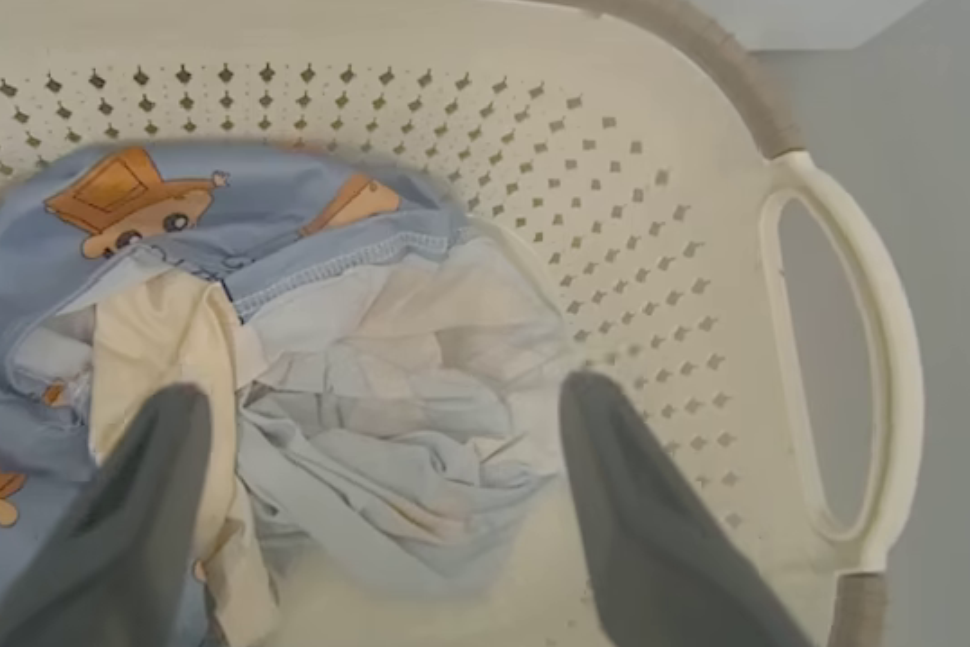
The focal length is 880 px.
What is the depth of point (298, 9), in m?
0.243
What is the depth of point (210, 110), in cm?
28.2
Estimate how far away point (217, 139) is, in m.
0.299
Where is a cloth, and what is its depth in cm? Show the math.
Position in the image: (401, 357)
Edge pixels: (406, 256), (406, 593)
Span in the image = 593 - 256 = 337 px
Actual span ≈ 12.0 cm
Distance = focal length · actual span / span in the image = 880 · 12.0 / 337 = 31.3 cm
